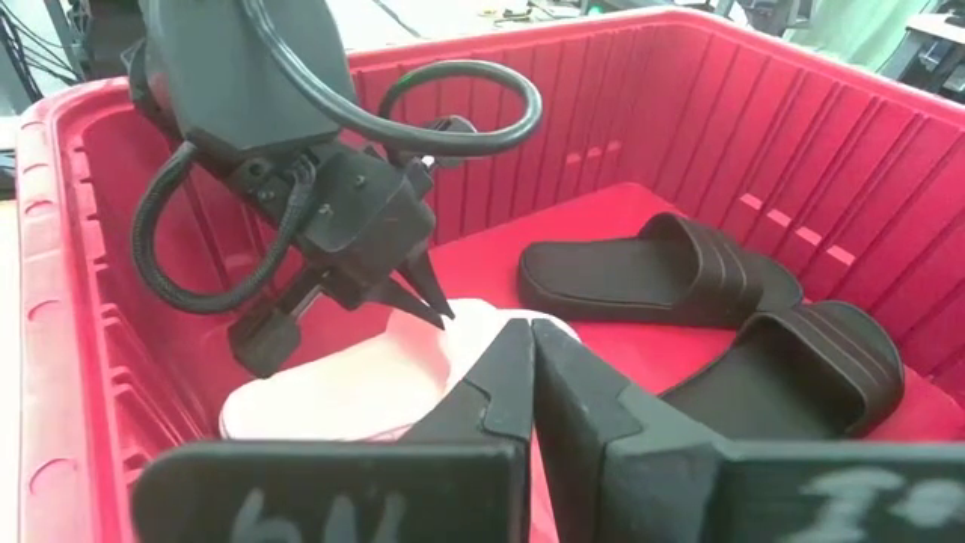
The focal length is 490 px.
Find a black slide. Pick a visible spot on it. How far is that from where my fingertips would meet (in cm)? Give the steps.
Where the fingertips would meet: at (528, 352), depth: about 10.9 cm
Black slide: at (674, 276), depth: about 45.3 cm
Ahead = object depth - fingertip depth = 45.3 - 10.9 = 34.4 cm
Right of the fingertips: about 16.9 cm
Down from the fingertips: about -1.1 cm
Distance = sqrt(ahead^2 + right^2 + down^2) = sqrt(34.4^2 + 16.9^2 + (-1.1)^2) = 38.3 cm
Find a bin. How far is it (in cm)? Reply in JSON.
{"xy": [709, 125], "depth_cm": 51.9}
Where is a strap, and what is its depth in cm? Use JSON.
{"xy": [726, 291], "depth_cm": 42.4}
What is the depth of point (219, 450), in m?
0.034
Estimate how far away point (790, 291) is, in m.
0.452
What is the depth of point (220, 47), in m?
0.166
